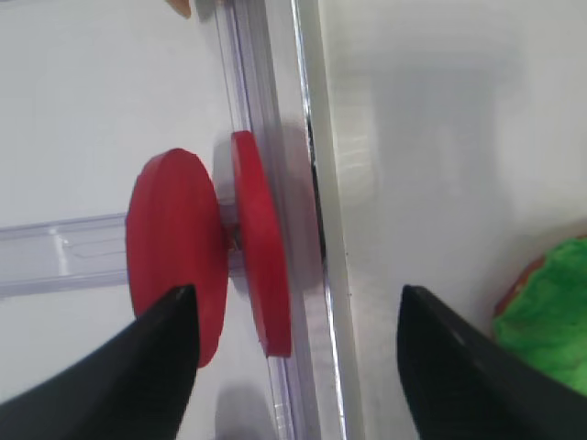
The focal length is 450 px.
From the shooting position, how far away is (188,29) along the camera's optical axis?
20.4cm

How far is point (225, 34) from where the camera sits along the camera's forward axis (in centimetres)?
20.2

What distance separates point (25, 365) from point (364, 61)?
229mm

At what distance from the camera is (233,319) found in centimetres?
22.4

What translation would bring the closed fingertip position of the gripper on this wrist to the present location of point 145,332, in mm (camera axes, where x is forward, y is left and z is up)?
(-31, 31, 2)

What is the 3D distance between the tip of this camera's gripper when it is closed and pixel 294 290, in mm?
95

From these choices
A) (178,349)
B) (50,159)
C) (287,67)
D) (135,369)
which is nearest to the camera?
(135,369)

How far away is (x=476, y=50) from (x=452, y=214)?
0.072 meters

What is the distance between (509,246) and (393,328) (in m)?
0.065

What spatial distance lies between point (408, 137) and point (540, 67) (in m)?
0.060

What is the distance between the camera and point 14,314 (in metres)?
0.233

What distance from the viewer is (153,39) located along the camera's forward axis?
8.11 inches

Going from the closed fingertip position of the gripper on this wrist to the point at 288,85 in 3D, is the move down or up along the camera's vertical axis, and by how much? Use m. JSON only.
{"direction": "up", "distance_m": 0.079}

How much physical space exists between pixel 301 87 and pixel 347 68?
2.2 cm

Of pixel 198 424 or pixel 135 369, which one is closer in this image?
pixel 135 369

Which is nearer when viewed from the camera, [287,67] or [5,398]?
[287,67]

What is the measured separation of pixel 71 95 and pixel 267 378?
16.7 cm

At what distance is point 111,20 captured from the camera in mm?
207

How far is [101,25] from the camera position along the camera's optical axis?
207mm

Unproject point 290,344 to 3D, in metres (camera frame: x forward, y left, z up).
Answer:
(0.144, 0.001, -0.046)

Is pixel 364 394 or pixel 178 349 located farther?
pixel 364 394

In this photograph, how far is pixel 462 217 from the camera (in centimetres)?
20.5

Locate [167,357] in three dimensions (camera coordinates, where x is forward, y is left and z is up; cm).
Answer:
(9.5, 2.7, -3.3)

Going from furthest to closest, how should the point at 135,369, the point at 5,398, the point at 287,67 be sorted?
the point at 5,398, the point at 287,67, the point at 135,369

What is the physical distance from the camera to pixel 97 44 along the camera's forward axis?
8.22 inches

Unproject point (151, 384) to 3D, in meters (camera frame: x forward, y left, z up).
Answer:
(0.087, 0.027, -0.035)

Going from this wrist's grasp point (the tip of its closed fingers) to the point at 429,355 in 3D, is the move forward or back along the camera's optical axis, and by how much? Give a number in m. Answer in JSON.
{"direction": "back", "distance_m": 0.026}
